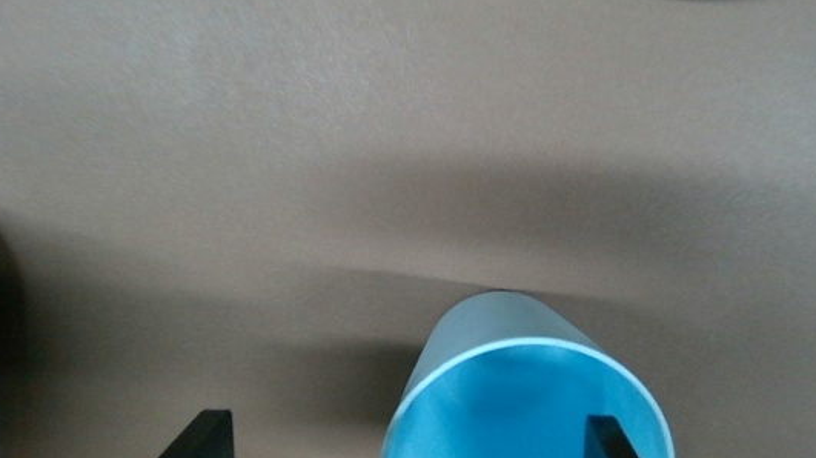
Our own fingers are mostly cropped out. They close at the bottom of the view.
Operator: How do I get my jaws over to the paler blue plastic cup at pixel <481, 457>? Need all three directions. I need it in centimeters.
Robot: right 2.3, then down 2.7, then forward 4.7
